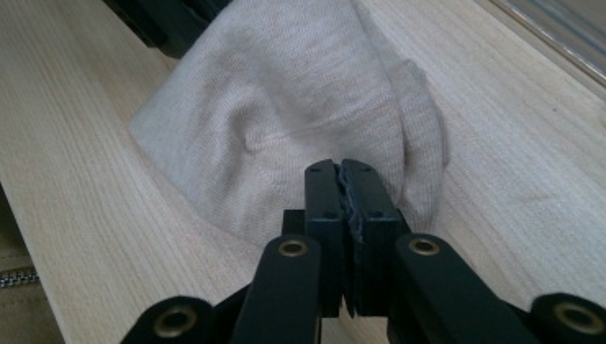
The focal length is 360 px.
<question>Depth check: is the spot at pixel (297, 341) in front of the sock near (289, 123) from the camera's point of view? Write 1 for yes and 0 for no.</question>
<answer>1</answer>
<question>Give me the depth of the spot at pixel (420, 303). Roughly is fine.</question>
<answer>6 cm.</answer>
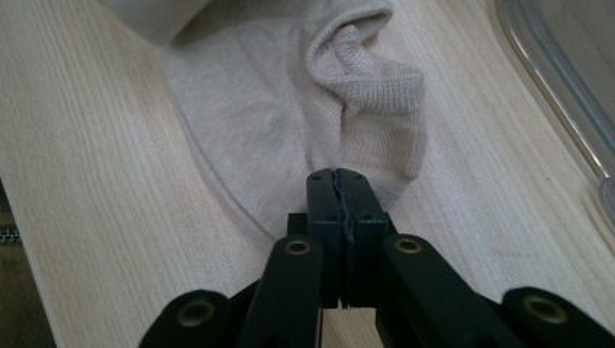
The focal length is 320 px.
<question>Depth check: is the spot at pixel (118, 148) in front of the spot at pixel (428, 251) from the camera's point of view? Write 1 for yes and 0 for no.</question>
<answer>0</answer>
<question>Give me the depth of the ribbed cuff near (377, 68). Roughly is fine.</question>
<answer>10 cm.</answer>
